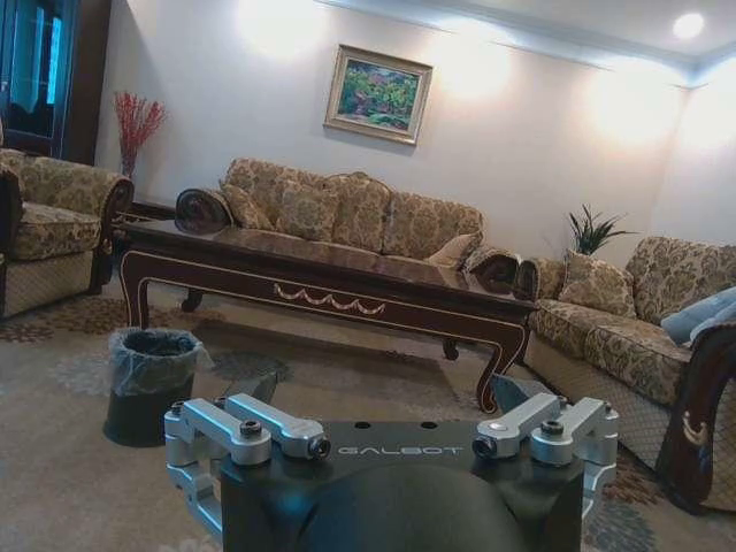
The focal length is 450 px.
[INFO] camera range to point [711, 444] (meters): 1.409
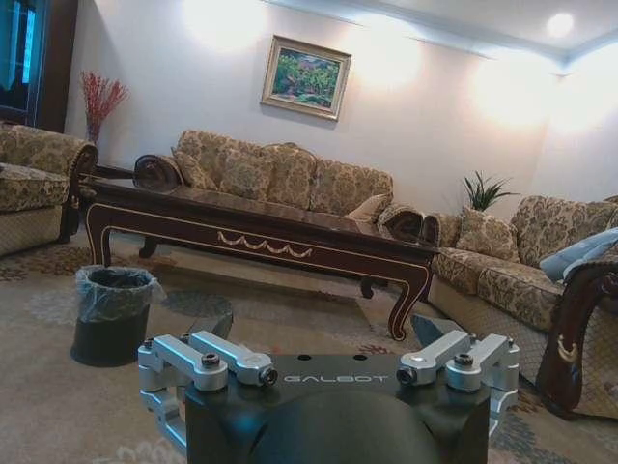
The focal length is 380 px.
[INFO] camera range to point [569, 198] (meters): 3.457
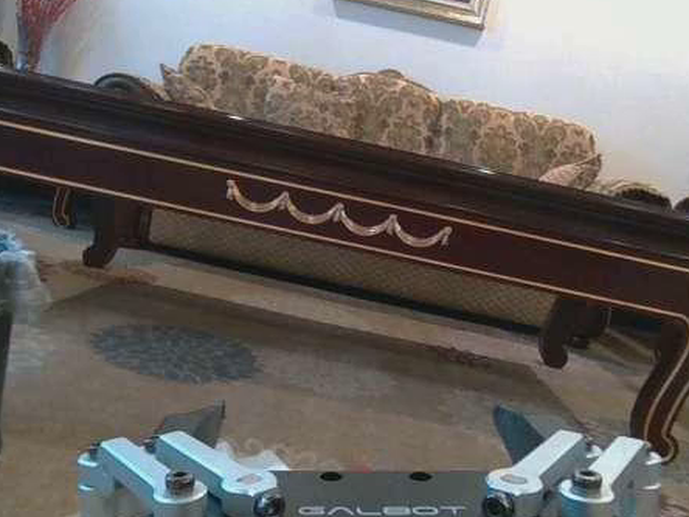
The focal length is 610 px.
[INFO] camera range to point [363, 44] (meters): 3.229
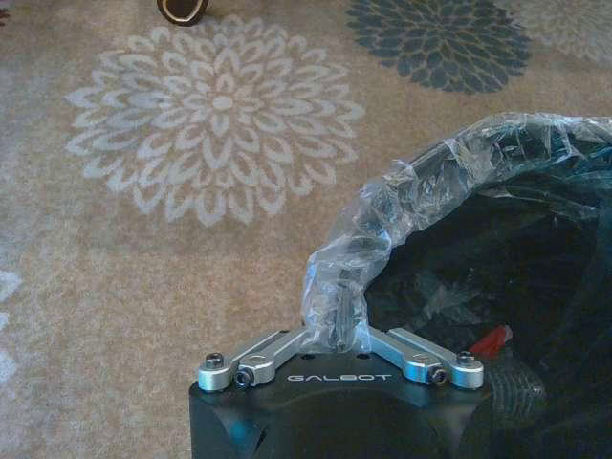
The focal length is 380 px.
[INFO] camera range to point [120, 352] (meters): 0.416
